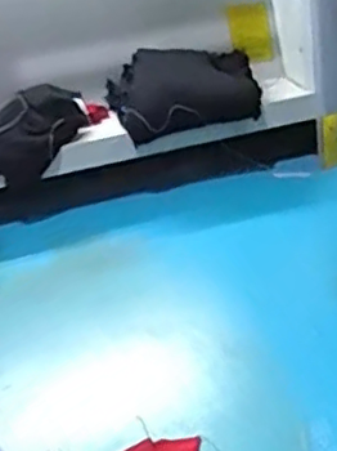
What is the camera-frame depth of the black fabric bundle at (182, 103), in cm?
187.4
